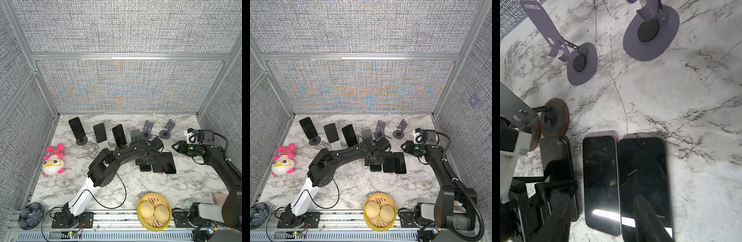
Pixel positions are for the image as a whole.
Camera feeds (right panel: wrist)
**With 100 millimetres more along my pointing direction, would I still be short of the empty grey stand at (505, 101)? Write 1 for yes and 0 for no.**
1

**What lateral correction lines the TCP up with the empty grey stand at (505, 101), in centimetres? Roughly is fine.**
16 centimetres left

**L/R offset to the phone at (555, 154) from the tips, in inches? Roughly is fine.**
4 inches left

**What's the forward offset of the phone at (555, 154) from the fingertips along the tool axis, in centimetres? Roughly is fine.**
18 centimetres

